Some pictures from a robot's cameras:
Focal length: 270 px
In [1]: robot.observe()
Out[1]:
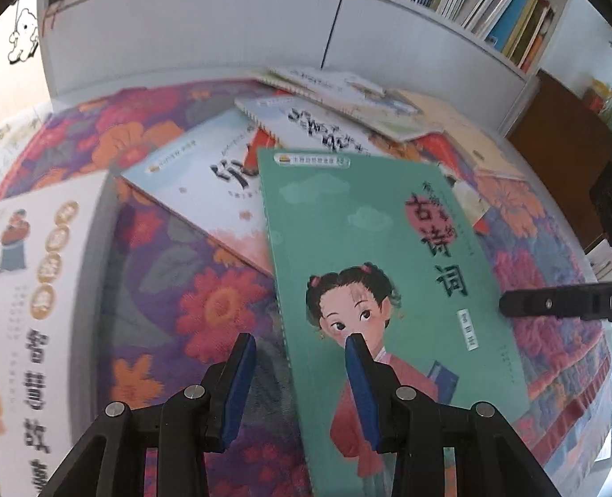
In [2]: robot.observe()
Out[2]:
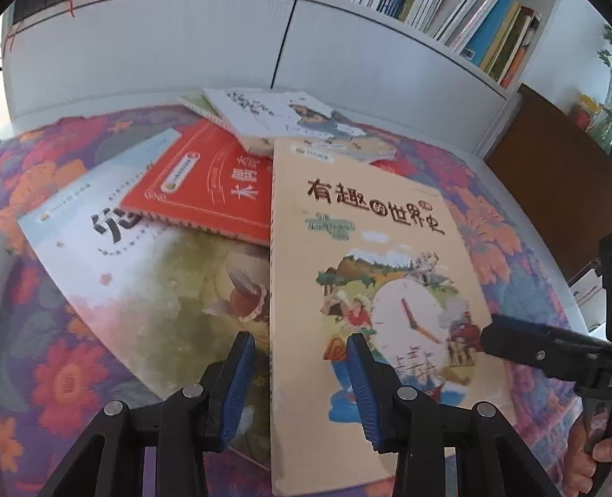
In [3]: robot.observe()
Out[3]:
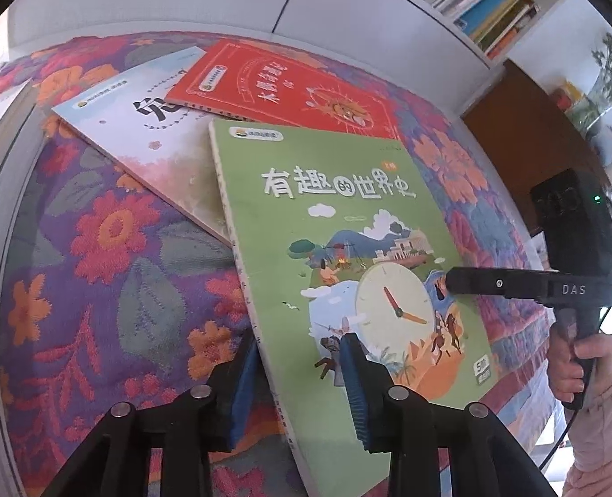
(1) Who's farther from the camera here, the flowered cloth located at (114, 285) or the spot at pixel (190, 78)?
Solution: spot at pixel (190, 78)
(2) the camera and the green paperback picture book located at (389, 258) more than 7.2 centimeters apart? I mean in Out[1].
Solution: yes
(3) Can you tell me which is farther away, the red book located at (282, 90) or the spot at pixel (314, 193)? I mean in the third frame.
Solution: red book located at (282, 90)
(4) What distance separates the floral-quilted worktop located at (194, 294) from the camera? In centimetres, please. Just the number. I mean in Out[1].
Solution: 12.9
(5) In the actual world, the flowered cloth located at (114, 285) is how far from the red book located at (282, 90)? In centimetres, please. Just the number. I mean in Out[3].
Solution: 20.6
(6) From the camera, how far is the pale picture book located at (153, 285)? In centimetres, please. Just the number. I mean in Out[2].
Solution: 12.6
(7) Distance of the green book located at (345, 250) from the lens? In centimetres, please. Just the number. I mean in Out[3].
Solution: 15.1
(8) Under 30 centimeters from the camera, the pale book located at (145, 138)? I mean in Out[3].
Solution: yes
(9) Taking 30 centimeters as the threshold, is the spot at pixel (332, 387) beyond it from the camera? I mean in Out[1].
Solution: no
